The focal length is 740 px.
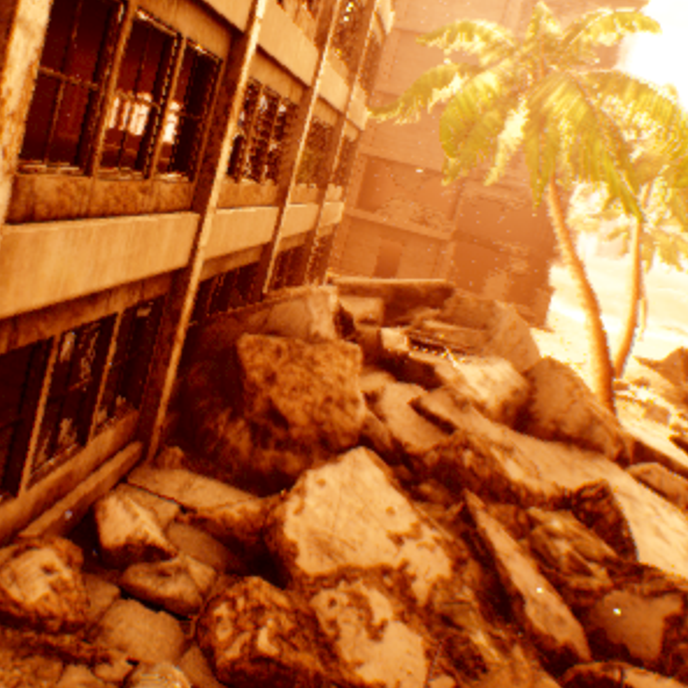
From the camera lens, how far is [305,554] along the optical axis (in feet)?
26.1

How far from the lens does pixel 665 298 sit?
77.1m

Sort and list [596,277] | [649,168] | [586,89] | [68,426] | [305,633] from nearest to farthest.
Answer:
[305,633] → [68,426] → [586,89] → [649,168] → [596,277]

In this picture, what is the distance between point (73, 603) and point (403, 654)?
292 cm

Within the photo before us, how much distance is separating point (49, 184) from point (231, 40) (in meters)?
4.15

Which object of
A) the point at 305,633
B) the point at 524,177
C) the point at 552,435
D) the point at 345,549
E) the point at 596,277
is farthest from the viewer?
the point at 596,277

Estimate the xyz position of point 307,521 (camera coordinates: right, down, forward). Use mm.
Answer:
(-452, 1772, 8263)

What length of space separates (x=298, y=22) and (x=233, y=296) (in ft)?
16.0

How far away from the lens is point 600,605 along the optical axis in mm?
8680

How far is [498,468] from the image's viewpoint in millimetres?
10350

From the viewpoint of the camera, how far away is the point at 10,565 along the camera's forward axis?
21.9 feet

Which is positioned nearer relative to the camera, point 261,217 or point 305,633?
point 305,633

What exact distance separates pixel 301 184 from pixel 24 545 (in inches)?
439

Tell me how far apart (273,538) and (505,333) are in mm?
9052

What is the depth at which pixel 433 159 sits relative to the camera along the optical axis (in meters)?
36.2

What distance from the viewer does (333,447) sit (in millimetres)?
10468

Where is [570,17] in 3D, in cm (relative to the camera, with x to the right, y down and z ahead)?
(1017, -1499, 3422)

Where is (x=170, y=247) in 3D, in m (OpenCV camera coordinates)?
(-2.02, -1.12, 8.40)

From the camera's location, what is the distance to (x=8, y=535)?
6.82m

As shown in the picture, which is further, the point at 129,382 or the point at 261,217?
the point at 261,217

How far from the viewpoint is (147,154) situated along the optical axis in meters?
7.31

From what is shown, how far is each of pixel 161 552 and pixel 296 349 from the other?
12.4 feet
